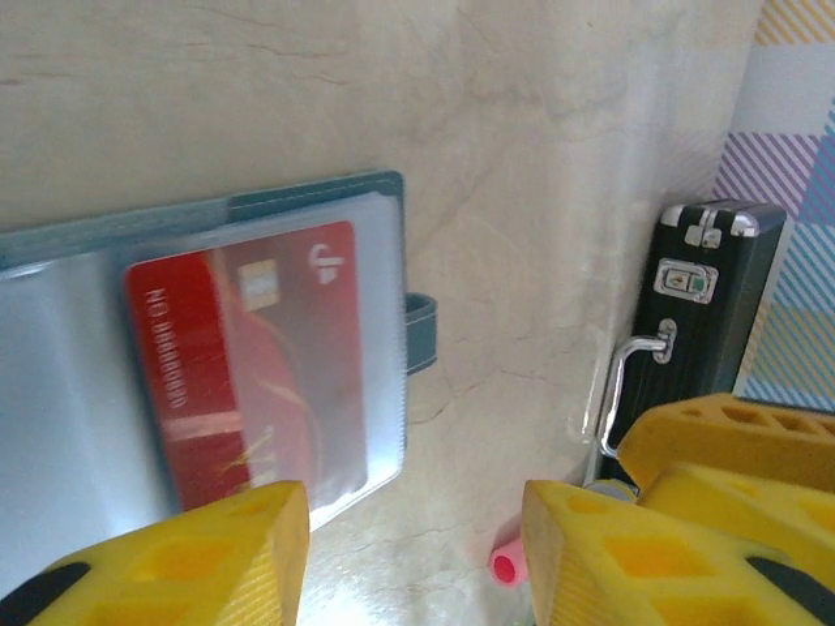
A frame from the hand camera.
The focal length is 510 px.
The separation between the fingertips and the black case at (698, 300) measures 350 mm.
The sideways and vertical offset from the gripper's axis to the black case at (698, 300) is 210 mm to the right and 81 mm down.
